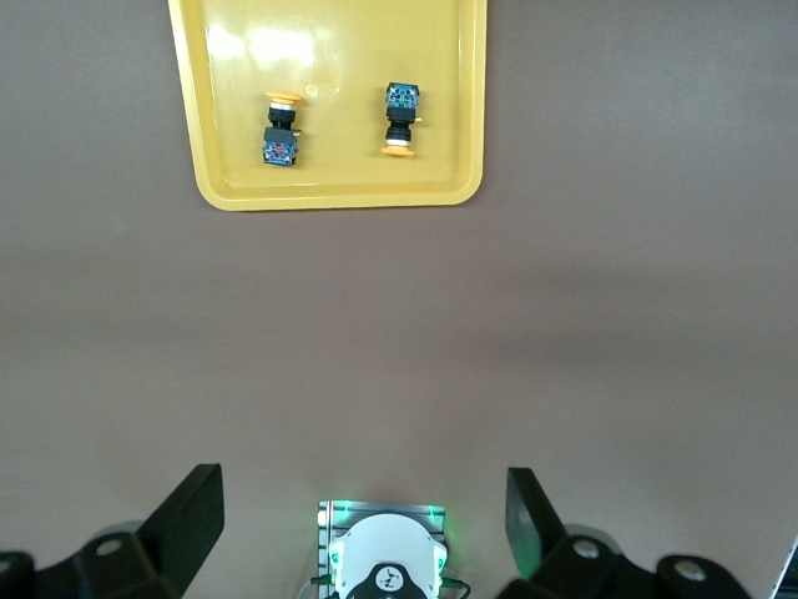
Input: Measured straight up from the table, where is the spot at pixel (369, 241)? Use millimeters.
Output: 0 millimetres
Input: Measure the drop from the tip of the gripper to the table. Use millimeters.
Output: 470 millimetres
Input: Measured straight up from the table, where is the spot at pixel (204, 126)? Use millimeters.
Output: 19 millimetres
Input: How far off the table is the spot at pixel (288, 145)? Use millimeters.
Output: 29 millimetres
